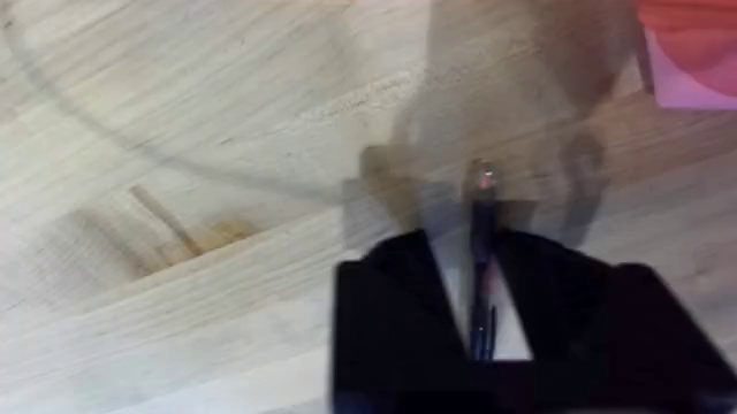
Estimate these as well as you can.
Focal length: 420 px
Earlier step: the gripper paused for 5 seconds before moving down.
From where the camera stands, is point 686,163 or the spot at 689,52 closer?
The spot at 689,52 is closest.
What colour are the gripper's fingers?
Black.
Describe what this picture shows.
A black gripper is over a light wooden surface with a slim, dark, pen-like object between its fingers, and part of a pink and orange-red item shows in the top right corner.
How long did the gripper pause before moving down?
It paused for 5 seconds.
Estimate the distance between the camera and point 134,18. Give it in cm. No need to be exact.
15cm from the camera.
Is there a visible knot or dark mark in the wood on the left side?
Yes, there is a brownish mark in the wood on the left.
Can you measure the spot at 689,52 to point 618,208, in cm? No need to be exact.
It's about 9cm.
